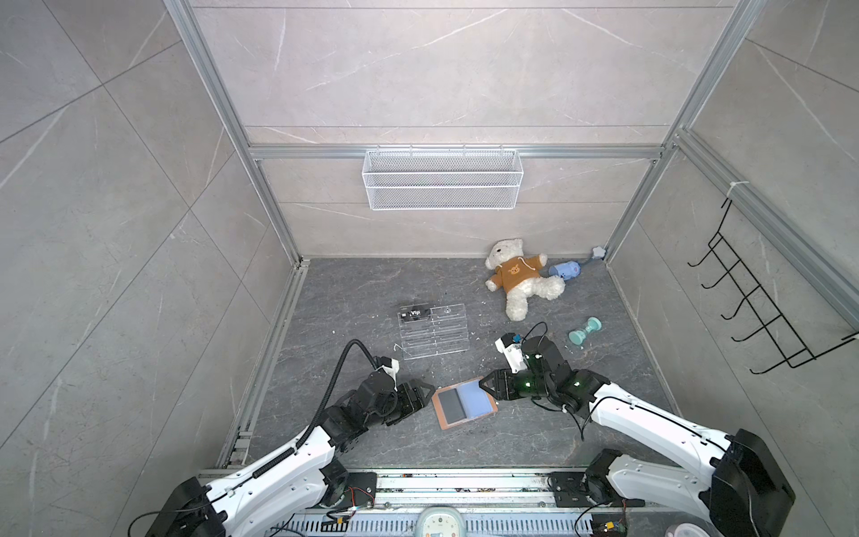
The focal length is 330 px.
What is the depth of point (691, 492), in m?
0.485
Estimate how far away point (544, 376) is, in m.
0.630
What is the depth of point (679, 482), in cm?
51.5
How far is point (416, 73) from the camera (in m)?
0.788
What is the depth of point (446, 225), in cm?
115.9
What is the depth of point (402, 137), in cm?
91.9
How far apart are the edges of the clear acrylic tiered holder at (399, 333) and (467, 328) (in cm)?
20.5
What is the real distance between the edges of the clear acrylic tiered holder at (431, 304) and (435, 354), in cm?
15.1
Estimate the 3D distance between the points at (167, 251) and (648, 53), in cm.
116.7
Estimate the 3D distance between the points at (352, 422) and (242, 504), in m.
0.200
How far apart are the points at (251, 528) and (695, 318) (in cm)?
107.5
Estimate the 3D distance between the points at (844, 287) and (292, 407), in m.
1.148
